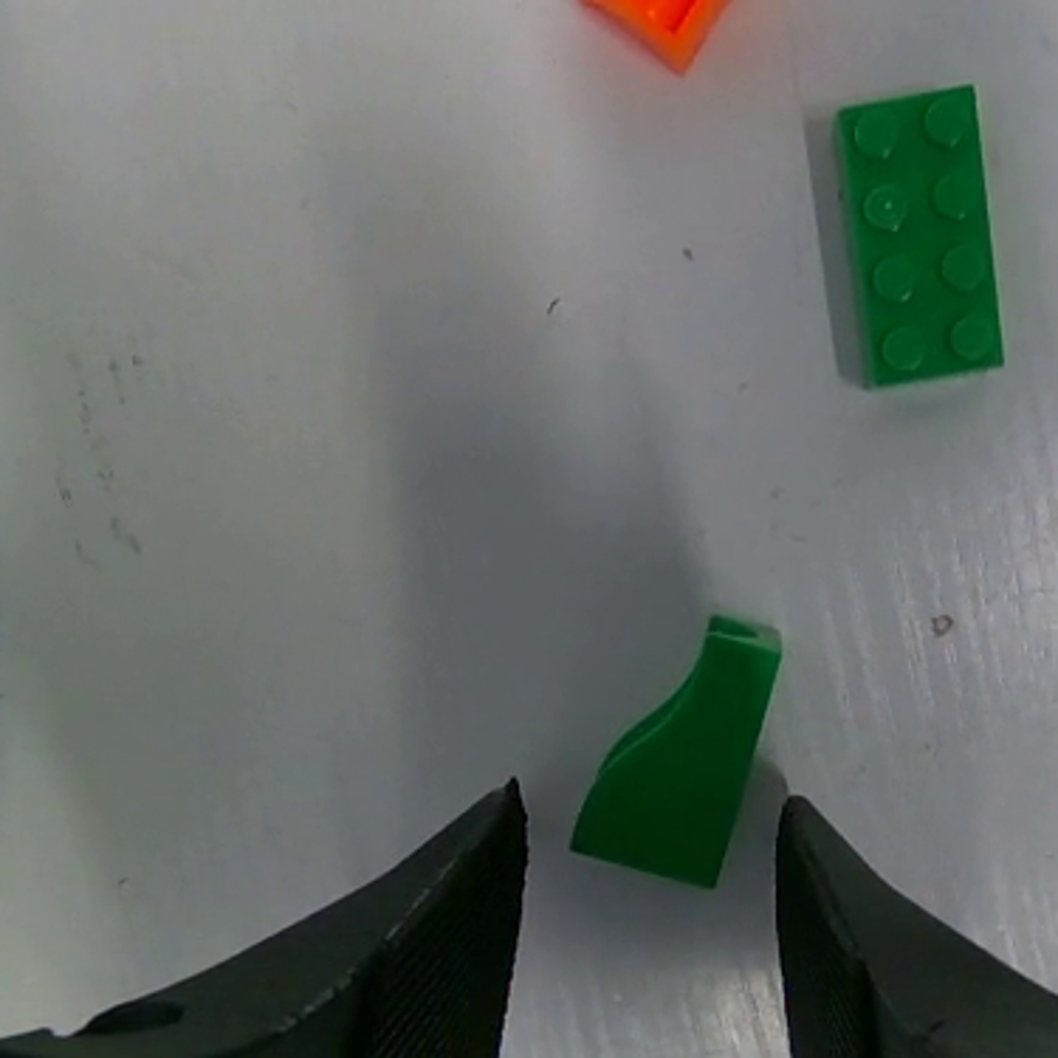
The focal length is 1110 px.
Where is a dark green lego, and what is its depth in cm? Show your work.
Position in the image: (909, 153)
Edge pixels: (904, 100), (937, 377)
Span in the image = √((937 − 904)² + (377 − 100)²) = 279 px
True span ≈ 3.1 cm
Depth = focal length × true span ÷ span in the image = 1110 × 3.1 ÷ 279 = 12.3 cm
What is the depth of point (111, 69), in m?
0.133
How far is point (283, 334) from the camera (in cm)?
13.9
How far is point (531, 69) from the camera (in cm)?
13.1
